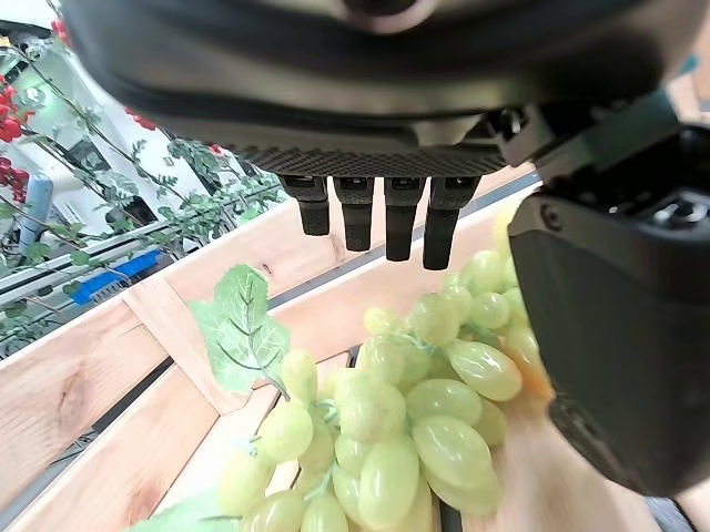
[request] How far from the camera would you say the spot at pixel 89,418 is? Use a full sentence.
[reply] In this image, the depth of the spot at pixel 89,418 is roughly 224 millimeters.
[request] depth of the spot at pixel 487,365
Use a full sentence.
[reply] The depth of the spot at pixel 487,365 is 152 millimeters.
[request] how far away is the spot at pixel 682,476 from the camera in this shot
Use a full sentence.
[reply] The spot at pixel 682,476 has a depth from the camera of 67 millimeters.
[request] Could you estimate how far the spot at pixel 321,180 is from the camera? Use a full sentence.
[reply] Seen from the camera, the spot at pixel 321,180 lies at a depth of 122 millimeters.
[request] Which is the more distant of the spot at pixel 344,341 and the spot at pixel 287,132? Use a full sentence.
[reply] Between the spot at pixel 344,341 and the spot at pixel 287,132, the greater distance from the camera belongs to the spot at pixel 344,341.
